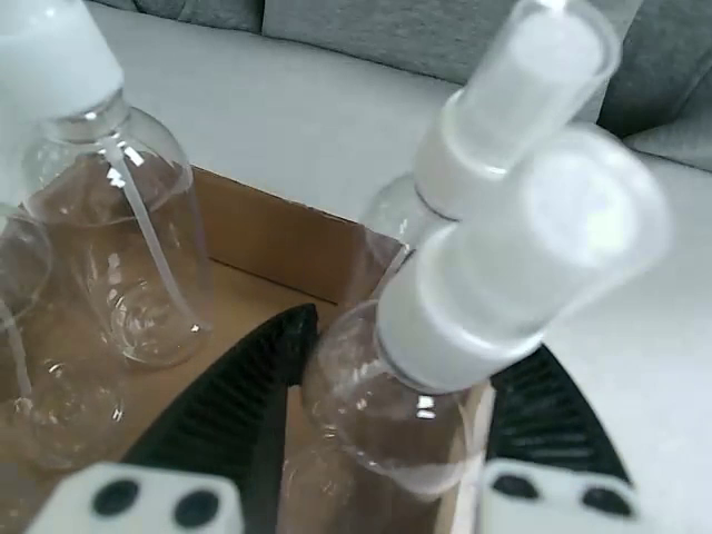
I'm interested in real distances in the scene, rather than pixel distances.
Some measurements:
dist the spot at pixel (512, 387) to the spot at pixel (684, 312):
7.5 inches
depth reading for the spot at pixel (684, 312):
9.6 inches
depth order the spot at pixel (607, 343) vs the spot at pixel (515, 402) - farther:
The spot at pixel (607, 343)
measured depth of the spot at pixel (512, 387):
4.0 inches
